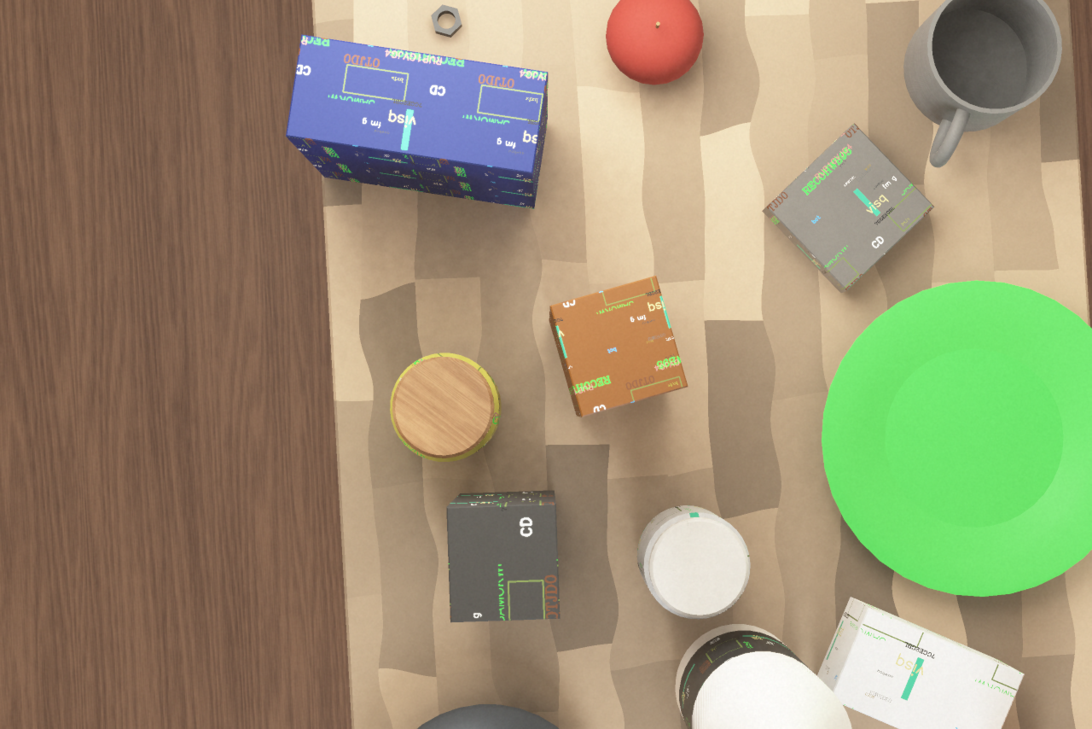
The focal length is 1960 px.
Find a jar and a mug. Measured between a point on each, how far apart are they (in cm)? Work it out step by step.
Jar: pixel (445, 407), depth ≈ 127.4 cm
Mug: pixel (979, 65), depth ≈ 137.6 cm
Gap in the image plane ≈ 44.0 cm
Depth gap = 137.6 - 127.4 = 10.2 cm
Total distance = √(gap in the image plane² + depth gap²) = √(44.0² + 10.2²) = 45.2 cm
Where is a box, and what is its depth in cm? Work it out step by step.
Pixel: (617, 347)
Edges: (600, 291), (632, 402)
Span in the image = √((632 - 600)² + (402 - 291)²) = 116 px
Real span ≈ 6.9 cm
Depth = focal length × real span / span in the image = 1960 × 6.9 / 116 = 116.6 cm
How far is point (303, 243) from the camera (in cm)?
201.4
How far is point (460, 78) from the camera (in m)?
1.169
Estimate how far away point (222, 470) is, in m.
2.008
